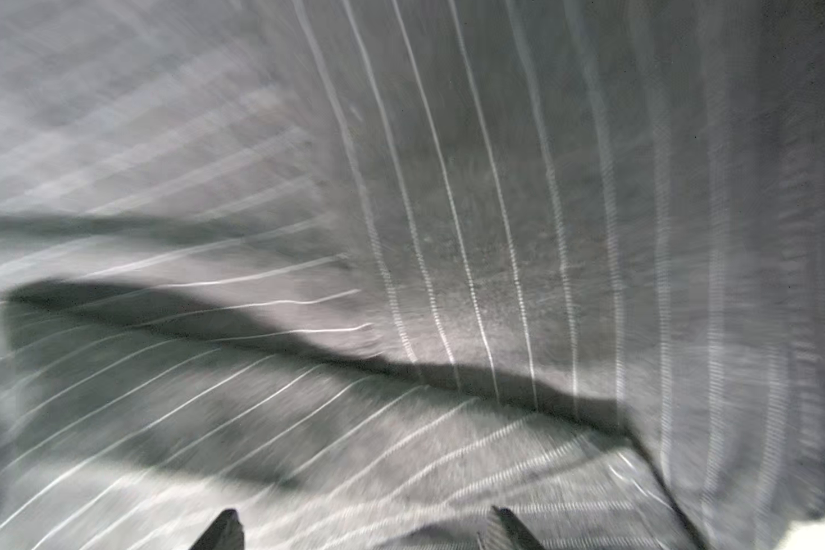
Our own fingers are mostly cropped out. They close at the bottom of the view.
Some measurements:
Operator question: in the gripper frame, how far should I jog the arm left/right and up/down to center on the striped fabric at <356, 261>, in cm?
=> right: 0.2 centimetres, then up: 4.5 centimetres
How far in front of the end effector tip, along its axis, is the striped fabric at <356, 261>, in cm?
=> 5.8 centimetres
